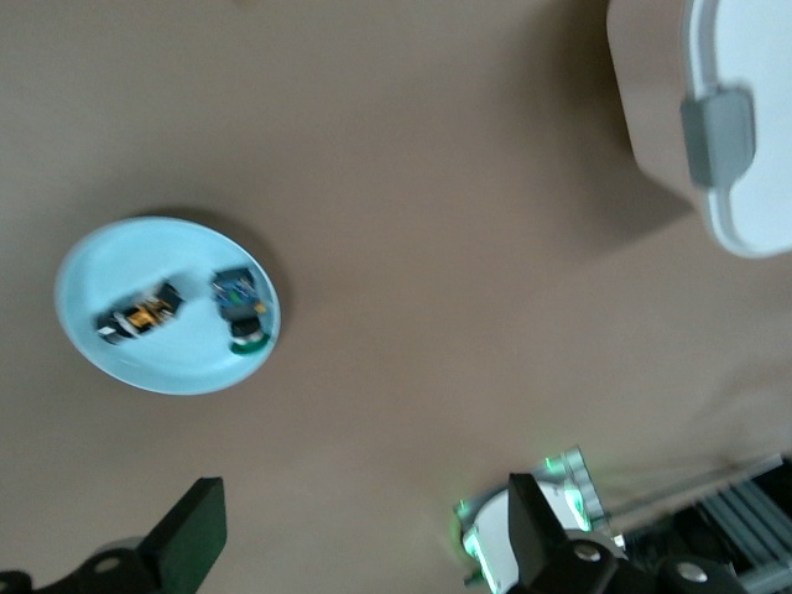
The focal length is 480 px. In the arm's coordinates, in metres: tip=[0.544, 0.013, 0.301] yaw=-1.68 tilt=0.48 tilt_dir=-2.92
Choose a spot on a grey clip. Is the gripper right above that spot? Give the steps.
Grey clip: pixel (718, 133)
Going straight down, the gripper lands at: (327, 195)
Gap right in the picture ≈ 0.237 m
Gap up in the picture ≈ 0.073 m
Picture right, in the arm's axes = (cos(yaw), sin(yaw)) = (cos(-1.68), sin(-1.68)) = (-0.109, -0.994)
Picture up, in the arm's axes = (-sin(yaw), cos(yaw)) = (0.994, -0.109)
Move = gap right · picture right + gap up · picture up = 0.237 · (-0.109, -0.994) + 0.073 · (0.994, -0.109) = (0.047, -0.244) m
Target = tip + move = (0.544, 0.013) + (0.047, -0.244) = (0.591, -0.231) m
Distance to move = √(0.047² + (-0.244)²) = 0.248 m
Lined up (within 0.02 m)? 0.248 ≥ 0.02, so no
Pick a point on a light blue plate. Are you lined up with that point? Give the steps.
Light blue plate: pixel (173, 370)
Going straight down, the gripper lands at: (327, 195)
Gap right in the picture ≈ -0.172 m
Gap up in the picture ≈ -0.169 m
Picture right, in the arm's axes = (cos(yaw), sin(yaw)) = (cos(-1.68), sin(-1.68)) = (-0.109, -0.994)
Picture up, in the arm's axes = (-sin(yaw), cos(yaw)) = (0.994, -0.109)
Move = gap right · picture right + gap up · picture up = -0.172 · (-0.109, -0.994) + (-0.169) · (0.994, -0.109) = (-0.149, 0.189) m
Target = tip + move = (0.544, 0.013) + (-0.149, 0.189) = (0.395, 0.202) m
Distance to move = √((-0.149)² + 0.189²) = 0.241 m
Lined up (within 0.02 m)? 0.241 ≥ 0.02, so no
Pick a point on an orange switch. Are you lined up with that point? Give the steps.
Orange switch: pixel (139, 318)
Going straight down, the gripper lands at: (327, 195)
Gap right in the picture ≈ -0.172 m
Gap up in the picture ≈ -0.083 m
Picture right, in the arm's axes = (cos(yaw), sin(yaw)) = (cos(-1.68), sin(-1.68)) = (-0.109, -0.994)
Picture up, in the arm's axes = (-sin(yaw), cos(yaw)) = (0.994, -0.109)
Move = gap right · picture right + gap up · picture up = -0.172 · (-0.109, -0.994) + (-0.083) · (0.994, -0.109) = (-0.064, 0.180) m
Target = tip + move = (0.544, 0.013) + (-0.064, 0.180) = (0.480, 0.193) m
Distance to move = √((-0.064)² + 0.180²) = 0.191 m
Lined up (within 0.02 m)? 0.191 ≥ 0.02, so no
